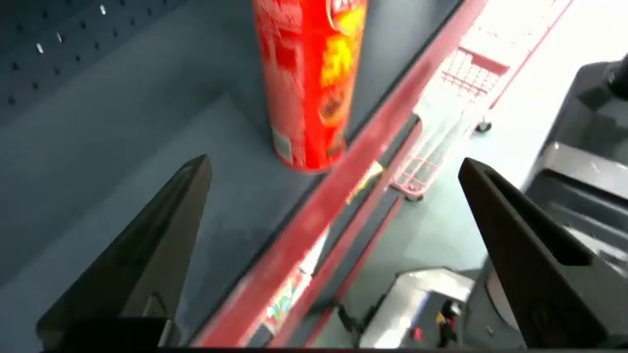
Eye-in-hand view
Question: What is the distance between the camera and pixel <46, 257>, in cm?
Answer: Approx. 25.1 centimeters

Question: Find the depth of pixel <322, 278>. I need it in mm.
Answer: Approx. 665 millimeters

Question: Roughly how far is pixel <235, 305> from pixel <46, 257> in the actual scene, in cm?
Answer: Approx. 15.7 centimeters

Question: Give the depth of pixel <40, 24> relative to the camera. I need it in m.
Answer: Approx. 0.301 meters

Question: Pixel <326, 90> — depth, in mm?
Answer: Approx. 208 millimeters

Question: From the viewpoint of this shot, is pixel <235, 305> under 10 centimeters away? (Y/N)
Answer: N

